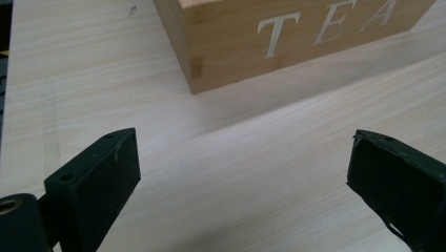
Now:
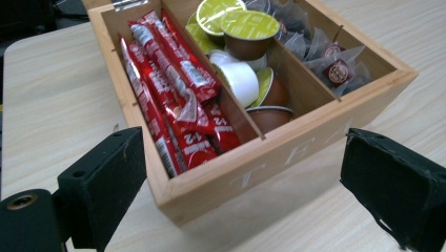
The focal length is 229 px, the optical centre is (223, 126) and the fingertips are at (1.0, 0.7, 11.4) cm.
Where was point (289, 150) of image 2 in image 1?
[326, 7]
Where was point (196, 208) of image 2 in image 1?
[217, 61]
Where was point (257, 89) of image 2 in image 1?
out of view
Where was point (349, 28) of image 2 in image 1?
out of view
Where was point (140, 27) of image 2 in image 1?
out of view
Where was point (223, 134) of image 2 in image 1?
out of view
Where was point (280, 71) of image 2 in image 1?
out of view
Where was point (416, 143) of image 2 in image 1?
out of view
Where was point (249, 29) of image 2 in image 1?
out of view
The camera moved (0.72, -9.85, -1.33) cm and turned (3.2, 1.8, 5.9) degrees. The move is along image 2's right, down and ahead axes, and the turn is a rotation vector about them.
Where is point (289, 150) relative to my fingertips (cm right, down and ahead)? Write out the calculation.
Same point in image 1: (326, 7)
Lens distortion: small
With the camera's turn undone = (326, 7) rotated by (-3.2, -1.8, -5.9) degrees = (303, 15)
Disparity in y = 15 - 150 = -135 px
Pixels from centre = 15 - 126 = -111 px
Depth = (focal length * move down - pixels from centre * move ahead) / disparity = (229 * (-9.85) - (-111) * (-1.33)) / (-135) = (-2255.65 - 147.63) / (-135) = -2403.28 / (-135) = 17.8 cm
Right of the camera = (x - centre x) * depth / focal length = (289 - 223) * 17.8 / 229 = 5.1 cm
Down from the camera = (y - centre y) * depth / focal length = (150 - 126) * 17.8 / 229 = 1.9 cm
Offset = (right, down, depth) - fingertips = (5.1, 1.9, 17.8) - (1.0, 0.7, 11.4) = (4.1, 1.2, 6.4) cm
Would the fingertips close on that exact spot? no
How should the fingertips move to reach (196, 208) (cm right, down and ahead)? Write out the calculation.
Same point in image 1: (217, 61)
Lens distortion: small
With the camera's turn undone = (217, 61) rotated by (-3.2, -1.8, -5.9) degrees = (204, 76)
Disparity in y = 76 - 208 = -132 px
Pixels from centre = 76 - 126 = -50 px
Depth = (focal length * move down - pixels from centre * move ahead) / disparity = (229 * (-9.85) - (-50) * (-1.33)) / (-132) = (-2255.65 - 66.5) / (-132) = -2322.15 / (-132) = 17.6 cm
Right of the camera = (x - centre x) * depth / focal length = (196 - 223) * 17.6 / 229 = -2.1 cm
Down from the camera = (y - centre y) * depth / focal length = (208 - 126) * 17.6 / 229 = 6.3 cm
Offset = (right, down, depth) - fingertips = (-2.1, 6.3, 17.6) - (1.0, 0.7, 11.4) = (-3.1, 5.6, 6.2) cm
Would the fingertips close on that exact spot? no
